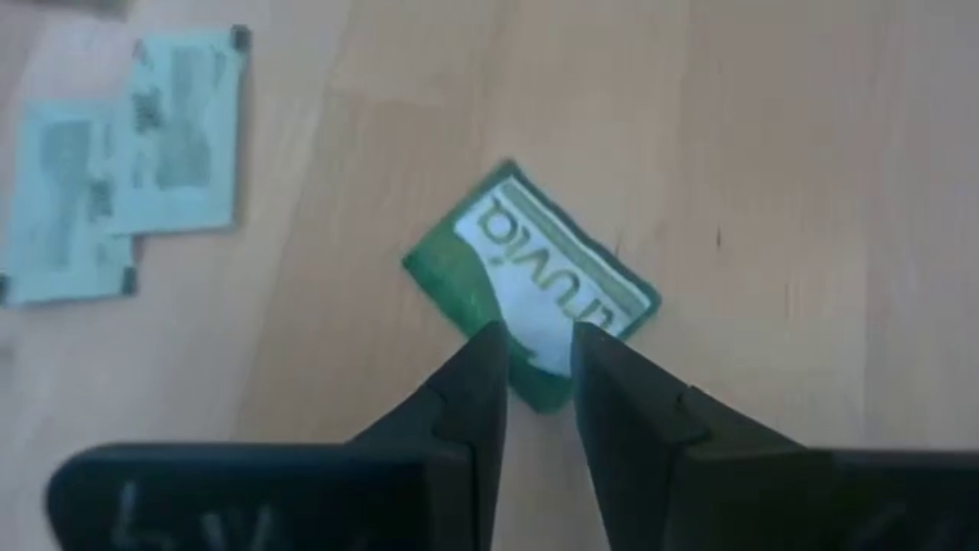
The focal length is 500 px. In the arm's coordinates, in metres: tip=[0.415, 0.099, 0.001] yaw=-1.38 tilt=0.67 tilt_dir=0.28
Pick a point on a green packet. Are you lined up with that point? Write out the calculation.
Green packet: pixel (508, 265)
Going straight down, the gripper lands at: (536, 362)
Error right in the image ≈ -0.006 m
Error up in the image ≈ 0.023 m
Image right, in the arm's axes = (cos(yaw), sin(yaw)) = (cos(-1.38), sin(-1.38)) = (0.190, -0.982)
Image up, in the arm's axes = (-sin(yaw), cos(yaw)) = (0.982, 0.190)
Move = error right × image right + error up × image up = -0.006 × (0.190, -0.982) + 0.023 × (0.982, 0.190) = (0.021, 0.010) m
New position = tip + move = (0.415, 0.099) + (0.021, 0.010) = (0.436, 0.109) m
Distance to move = √(0.021² + 0.010²) = 0.023 m
Lined up (within 0.02 m)? 0.023 ≥ 0.02, so no
